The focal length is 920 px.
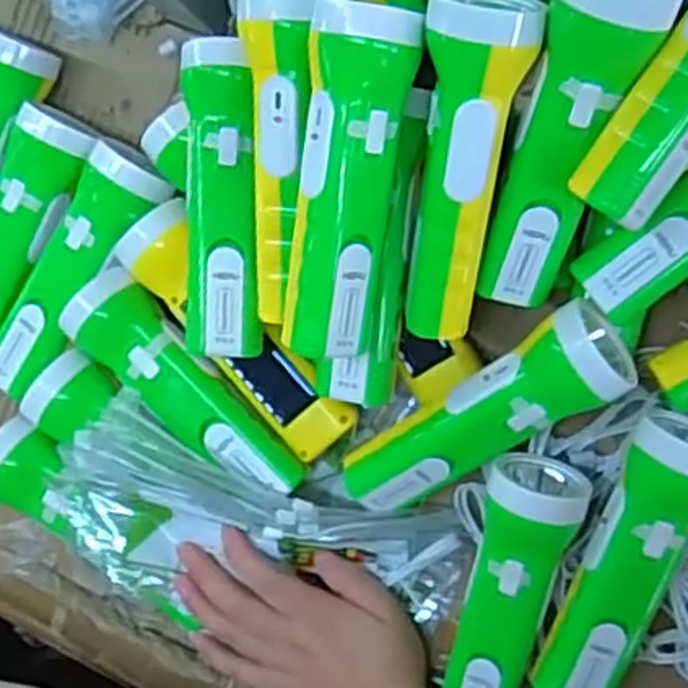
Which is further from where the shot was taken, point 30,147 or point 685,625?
point 30,147

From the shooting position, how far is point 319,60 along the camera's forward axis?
16.77 inches

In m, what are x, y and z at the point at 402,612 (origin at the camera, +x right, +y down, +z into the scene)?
(0.035, 0.161, 0.548)

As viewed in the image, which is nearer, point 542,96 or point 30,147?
point 542,96

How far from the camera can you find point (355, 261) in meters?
0.450

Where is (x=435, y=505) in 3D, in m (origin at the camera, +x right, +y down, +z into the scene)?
(0.055, 0.097, 0.552)

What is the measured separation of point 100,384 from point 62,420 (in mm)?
31

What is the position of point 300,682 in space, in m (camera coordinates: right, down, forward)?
(-0.026, 0.198, 0.540)

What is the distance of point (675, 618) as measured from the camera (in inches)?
19.58

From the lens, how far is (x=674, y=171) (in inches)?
15.90

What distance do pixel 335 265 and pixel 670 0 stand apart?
191 millimetres

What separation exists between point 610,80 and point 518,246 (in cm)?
9.3

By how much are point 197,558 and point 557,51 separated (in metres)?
0.347

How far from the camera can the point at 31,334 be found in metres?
0.581

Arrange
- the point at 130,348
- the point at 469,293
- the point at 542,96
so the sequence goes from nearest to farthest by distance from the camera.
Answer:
the point at 542,96 → the point at 469,293 → the point at 130,348

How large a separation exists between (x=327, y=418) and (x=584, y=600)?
0.174 metres

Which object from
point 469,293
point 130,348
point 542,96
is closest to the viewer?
point 542,96

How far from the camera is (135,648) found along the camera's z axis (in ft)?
1.937

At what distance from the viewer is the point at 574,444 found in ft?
1.743

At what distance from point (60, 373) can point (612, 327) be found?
322 millimetres

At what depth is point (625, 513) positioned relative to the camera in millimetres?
466

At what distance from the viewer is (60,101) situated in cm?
60.8

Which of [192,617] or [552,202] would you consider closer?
[552,202]
